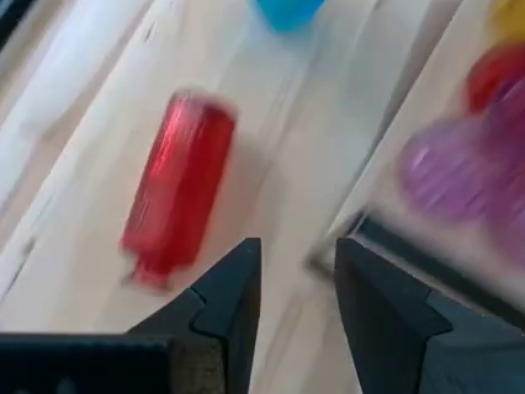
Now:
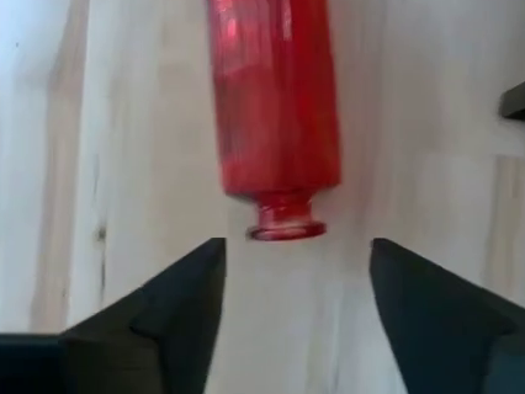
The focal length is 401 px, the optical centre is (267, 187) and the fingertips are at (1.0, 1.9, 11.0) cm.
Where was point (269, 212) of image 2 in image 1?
[142, 265]
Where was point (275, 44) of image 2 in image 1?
[185, 169]
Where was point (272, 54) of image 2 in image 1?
[182, 174]
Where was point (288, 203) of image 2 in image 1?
[151, 264]
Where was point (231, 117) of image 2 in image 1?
[145, 201]
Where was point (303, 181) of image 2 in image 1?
[170, 253]
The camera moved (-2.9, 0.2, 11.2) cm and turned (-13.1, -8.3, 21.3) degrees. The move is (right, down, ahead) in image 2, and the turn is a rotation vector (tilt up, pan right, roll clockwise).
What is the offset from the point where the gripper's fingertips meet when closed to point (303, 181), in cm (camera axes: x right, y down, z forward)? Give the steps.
Match in image 1: (170, 253)
Lens distortion: small
Without the rotation = (170, 253) rotated by (13.1, 8.3, -21.3) degrees = (243, 181)
Shift in x = 243 - 303 = -60 px
Pixels from centre = 243 - 267 = -24 px
Depth = (focal length · move right - pixels from centre · move ahead) / shift = (401 · (-2.9) - (-24) · 11.2) / (-60) = (-1162.9 - (-268.8)) / (-60) = -894.1 / (-60) = 14.9 cm
Right of the camera = (x - centre x) · depth / focal length = (303 - 267) · 14.9 / 401 = 1.3 cm
Down from the camera = (y - centre y) · depth / focal length = (181 - 187) · 14.9 / 401 = -0.2 cm
From the fingertips = (right, down, depth) - fingertips = (1.3, -0.2, 14.9) - (1.0, 1.9, 11.0) = (0.3, -2.1, 3.9) cm
Between the fingers? no
